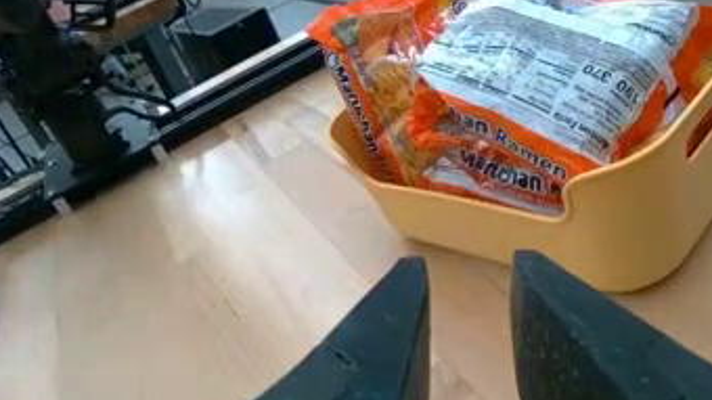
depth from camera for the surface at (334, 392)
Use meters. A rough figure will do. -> 0.06
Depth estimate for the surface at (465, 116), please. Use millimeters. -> 307
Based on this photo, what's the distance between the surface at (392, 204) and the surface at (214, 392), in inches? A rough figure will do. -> 5
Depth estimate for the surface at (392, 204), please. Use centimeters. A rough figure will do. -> 39
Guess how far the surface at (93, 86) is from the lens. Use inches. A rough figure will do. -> 27
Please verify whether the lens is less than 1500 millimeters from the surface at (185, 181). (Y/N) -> Y
